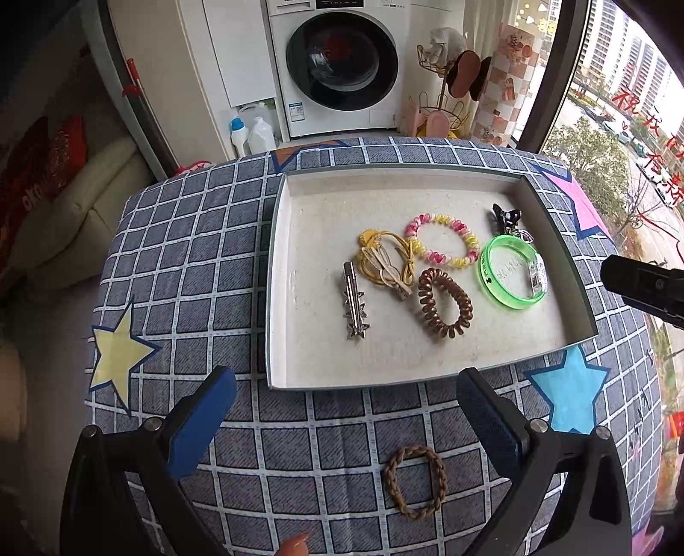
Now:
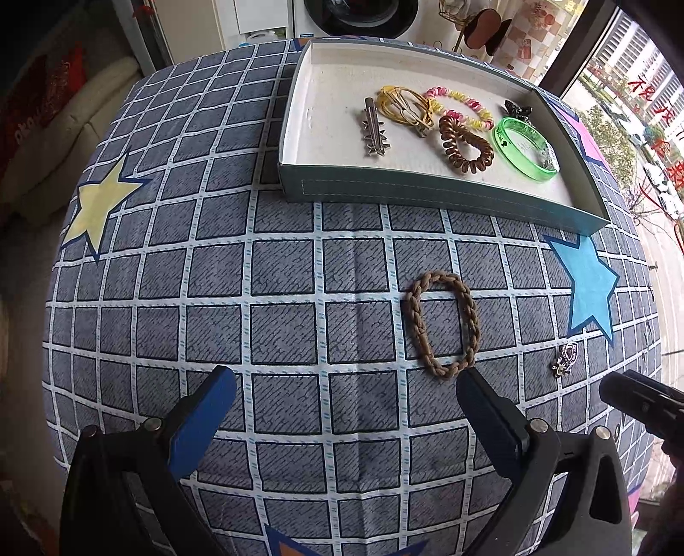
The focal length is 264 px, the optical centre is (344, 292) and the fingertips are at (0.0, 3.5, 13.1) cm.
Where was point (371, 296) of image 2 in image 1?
[357, 470]
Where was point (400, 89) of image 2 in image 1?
[380, 234]
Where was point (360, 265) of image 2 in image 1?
[347, 447]
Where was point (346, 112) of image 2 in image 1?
[327, 276]
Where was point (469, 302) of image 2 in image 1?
[438, 465]
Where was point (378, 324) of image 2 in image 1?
[364, 488]
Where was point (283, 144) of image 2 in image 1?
[269, 352]
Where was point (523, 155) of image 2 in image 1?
[508, 289]
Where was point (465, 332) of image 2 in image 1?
[434, 485]
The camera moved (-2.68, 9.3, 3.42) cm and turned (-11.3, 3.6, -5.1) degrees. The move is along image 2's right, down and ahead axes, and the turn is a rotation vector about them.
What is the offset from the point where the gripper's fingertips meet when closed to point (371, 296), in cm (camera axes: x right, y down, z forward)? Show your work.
Match in image 1: (357, 470)
Lens distortion: too large to triangulate
Depth ≈ 14.9 cm
Right of the camera = (x - centre x) × depth / focal length = (371 - 344) × 14.9 / 264 = 1.5 cm
Down from the camera = (y - centre y) × depth / focal length = (296 - 292) × 14.9 / 264 = 0.2 cm
From the fingertips = (right, down, depth) - fingertips = (1.5, 0.2, 14.9) - (0.0, 3.5, 13.1) = (1.5, -3.3, 1.8) cm
Between the fingers? no
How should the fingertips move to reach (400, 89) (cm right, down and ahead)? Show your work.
Match in image 1: (380, 234)
Lens distortion: too large to triangulate
Depth ≈ 18.7 cm
Right of the camera ≈ 5.2 cm
Down from the camera ≈ -18.8 cm
From the fingertips = (right, down, depth) - fingertips = (5.2, -18.8, 18.7) - (0.0, 3.5, 13.1) = (5.2, -22.3, 5.6) cm
Between the fingers? no
